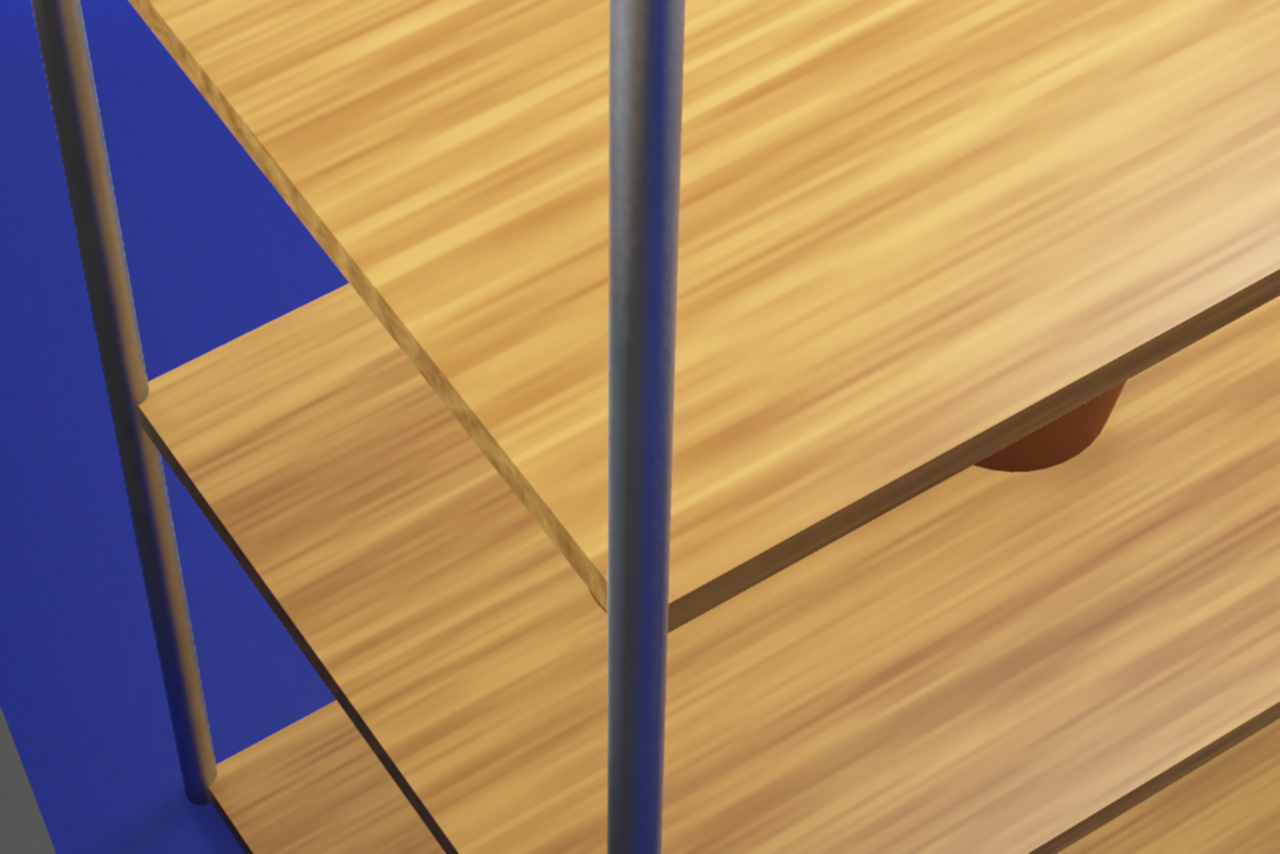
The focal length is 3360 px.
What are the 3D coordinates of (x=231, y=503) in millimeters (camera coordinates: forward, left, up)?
(933, 114, -21)

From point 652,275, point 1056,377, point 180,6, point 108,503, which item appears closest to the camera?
point 652,275

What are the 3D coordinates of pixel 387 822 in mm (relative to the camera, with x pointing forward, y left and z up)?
(1114, 84, -131)

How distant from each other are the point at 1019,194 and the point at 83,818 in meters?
0.52

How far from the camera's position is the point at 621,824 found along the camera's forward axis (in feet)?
2.33

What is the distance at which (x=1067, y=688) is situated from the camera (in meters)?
0.90

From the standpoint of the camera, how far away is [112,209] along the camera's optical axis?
2.915 ft

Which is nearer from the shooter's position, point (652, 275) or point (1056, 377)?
point (652, 275)

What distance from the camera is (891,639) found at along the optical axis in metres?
0.91

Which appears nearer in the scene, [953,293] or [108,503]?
[953,293]

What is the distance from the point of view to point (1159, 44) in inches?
29.61

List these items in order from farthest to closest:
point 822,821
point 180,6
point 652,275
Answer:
1. point 822,821
2. point 180,6
3. point 652,275

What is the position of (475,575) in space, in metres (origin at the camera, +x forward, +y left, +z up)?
(0.919, 0.045, -0.041)

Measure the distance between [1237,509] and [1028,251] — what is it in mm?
242

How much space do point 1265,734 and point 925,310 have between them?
0.48m

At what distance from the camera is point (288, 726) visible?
3.728 feet

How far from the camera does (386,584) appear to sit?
3.009 ft

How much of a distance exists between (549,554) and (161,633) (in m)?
0.18

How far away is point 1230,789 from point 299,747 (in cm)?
31.3

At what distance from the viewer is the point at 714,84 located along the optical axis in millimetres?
744

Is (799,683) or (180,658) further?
(180,658)

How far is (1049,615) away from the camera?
2.996ft

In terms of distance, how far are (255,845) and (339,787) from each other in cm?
3.5
